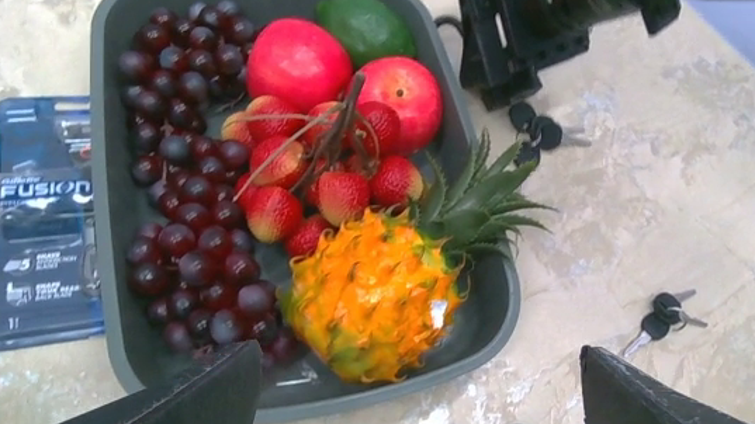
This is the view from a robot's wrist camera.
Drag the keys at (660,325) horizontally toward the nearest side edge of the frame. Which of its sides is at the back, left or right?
left

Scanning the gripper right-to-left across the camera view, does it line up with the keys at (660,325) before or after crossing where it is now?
before

